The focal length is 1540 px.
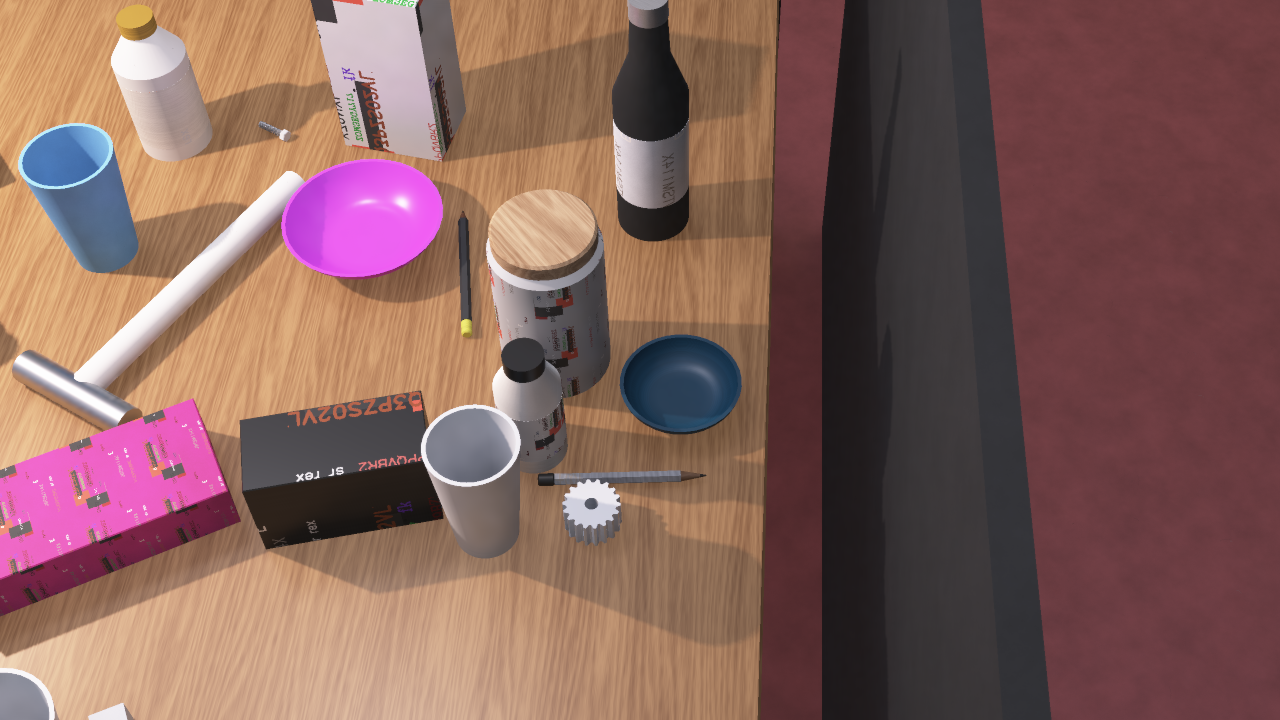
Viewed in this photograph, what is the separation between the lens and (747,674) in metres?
1.038

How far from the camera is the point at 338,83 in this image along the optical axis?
1.300 metres

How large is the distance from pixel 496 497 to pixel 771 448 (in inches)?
40.82

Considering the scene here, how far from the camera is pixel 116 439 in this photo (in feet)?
3.669

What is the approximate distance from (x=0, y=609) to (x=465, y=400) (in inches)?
14.19

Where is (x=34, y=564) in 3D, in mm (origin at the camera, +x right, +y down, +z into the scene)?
(-415, 140, 1055)

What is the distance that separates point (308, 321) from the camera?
1237 mm

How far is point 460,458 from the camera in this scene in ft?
3.534

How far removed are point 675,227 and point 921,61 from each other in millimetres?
299

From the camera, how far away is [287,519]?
108.2cm

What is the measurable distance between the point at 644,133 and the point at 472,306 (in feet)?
0.655

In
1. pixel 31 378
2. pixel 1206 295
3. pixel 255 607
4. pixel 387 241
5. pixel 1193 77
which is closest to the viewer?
pixel 255 607

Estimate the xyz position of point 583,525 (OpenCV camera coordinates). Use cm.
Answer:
(-4.0, 11.7, 108.5)

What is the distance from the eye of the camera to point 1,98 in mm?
1409

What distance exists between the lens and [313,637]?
1.063 meters

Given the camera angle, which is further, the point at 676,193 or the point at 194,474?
the point at 676,193

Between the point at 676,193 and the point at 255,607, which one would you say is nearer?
the point at 255,607

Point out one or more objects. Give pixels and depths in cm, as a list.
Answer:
- box (337, 470): 105.5 cm
- pencil (465, 276): 125.1 cm
